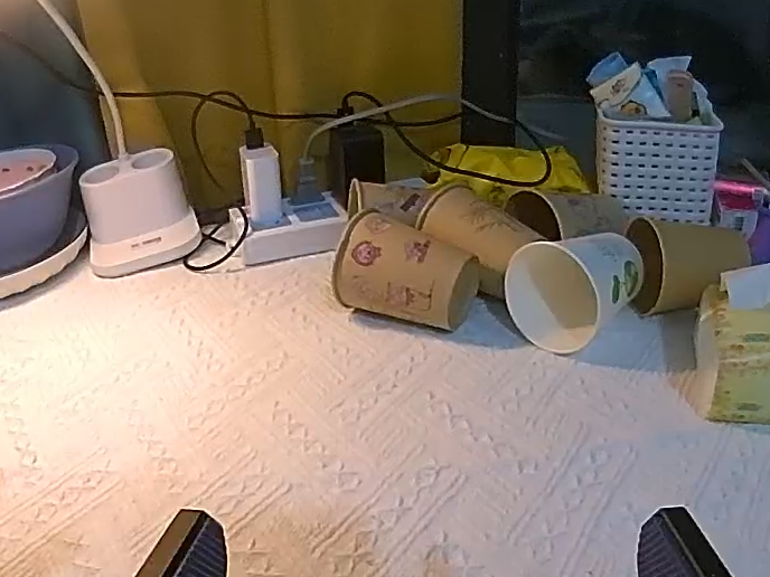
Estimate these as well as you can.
Pushing the brown printed cup at (394, 270) in a straight line until it touches the white cup at (562, 290): which way does the brown printed cup at (394, 270) travel in the camera's view, left or right?
right
Suppose the picture is reflected across a vertical line. Would the white cup at (562, 290) then sit to the right or left of the brown printed cup at (394, 270)?
left
